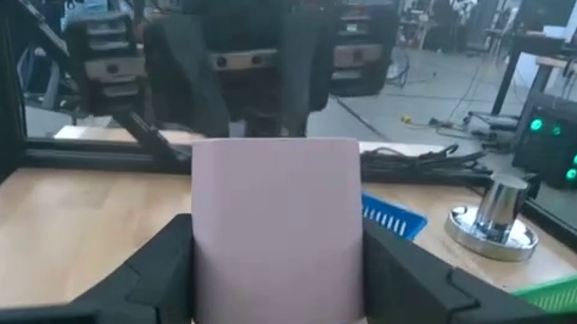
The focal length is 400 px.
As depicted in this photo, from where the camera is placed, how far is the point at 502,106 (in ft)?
14.043

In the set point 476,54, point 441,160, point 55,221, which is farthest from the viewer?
point 476,54

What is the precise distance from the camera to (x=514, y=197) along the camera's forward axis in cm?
47.8

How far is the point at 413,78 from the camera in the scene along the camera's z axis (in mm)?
4585

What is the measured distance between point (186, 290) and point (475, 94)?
4.853 m

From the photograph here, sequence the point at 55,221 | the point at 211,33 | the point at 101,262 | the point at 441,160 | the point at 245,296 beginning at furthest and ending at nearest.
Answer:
the point at 441,160 > the point at 55,221 > the point at 101,262 > the point at 211,33 > the point at 245,296

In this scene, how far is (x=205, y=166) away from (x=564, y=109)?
4.027 meters

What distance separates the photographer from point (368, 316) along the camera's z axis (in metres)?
0.099

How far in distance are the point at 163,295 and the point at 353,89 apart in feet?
0.717

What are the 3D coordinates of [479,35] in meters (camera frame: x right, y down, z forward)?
(1.994, -1.325, 4.383)

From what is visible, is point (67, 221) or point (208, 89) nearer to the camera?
point (208, 89)

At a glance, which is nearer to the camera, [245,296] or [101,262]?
[245,296]

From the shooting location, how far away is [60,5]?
5.531 feet

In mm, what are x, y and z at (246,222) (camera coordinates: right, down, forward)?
(-10, 14, 89)

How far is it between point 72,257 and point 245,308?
34.8 centimetres

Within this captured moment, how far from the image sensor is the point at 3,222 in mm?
401

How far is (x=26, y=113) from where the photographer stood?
544mm

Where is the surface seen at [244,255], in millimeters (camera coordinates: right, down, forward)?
(-10, 21, 88)

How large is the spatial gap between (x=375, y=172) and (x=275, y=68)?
42.2 centimetres

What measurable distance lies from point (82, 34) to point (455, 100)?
15.640 ft

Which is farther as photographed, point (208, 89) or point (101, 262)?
point (101, 262)

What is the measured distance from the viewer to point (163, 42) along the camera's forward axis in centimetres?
19.5

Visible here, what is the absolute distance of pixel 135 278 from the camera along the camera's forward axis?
6.5 cm
